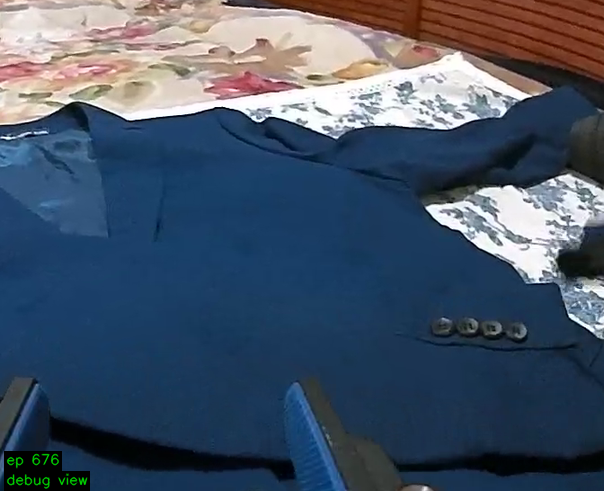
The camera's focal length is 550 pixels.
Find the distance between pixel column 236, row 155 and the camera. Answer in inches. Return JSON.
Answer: {"answer_in": 18.4}
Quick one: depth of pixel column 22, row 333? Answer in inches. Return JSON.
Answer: {"answer_in": 9.7}
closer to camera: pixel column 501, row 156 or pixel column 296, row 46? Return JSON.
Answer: {"answer": "pixel column 501, row 156"}
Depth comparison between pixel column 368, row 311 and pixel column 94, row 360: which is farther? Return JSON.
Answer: {"answer": "pixel column 368, row 311"}
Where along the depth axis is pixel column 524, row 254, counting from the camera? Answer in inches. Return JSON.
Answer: {"answer_in": 16.3}
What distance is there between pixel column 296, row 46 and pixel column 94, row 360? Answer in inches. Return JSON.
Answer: {"answer_in": 30.7}
